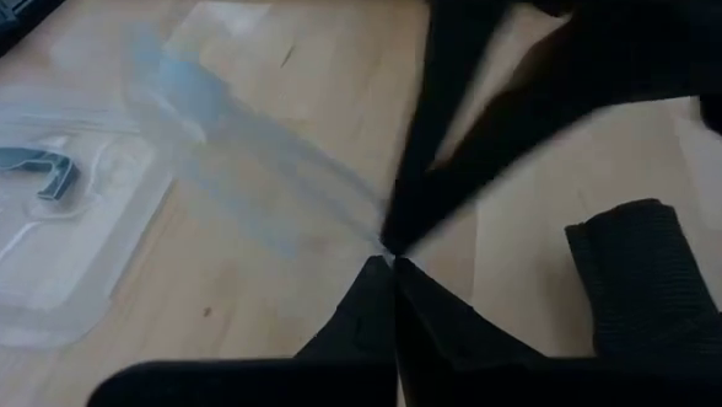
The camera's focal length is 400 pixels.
As far as I can tell, pixel 448,330 is 6.6 centimetres from the camera.
Pixel 430,284 has a depth from the camera of 8.7 centimetres.
The estimated depth of pixel 480,43 from the camera is 8.7 centimetres.
As far as I can tell, pixel 621,76 is 7.9 centimetres from the camera.
When pixel 570,123 and pixel 651,113 are compared by distance to the camera, the closer is pixel 570,123.
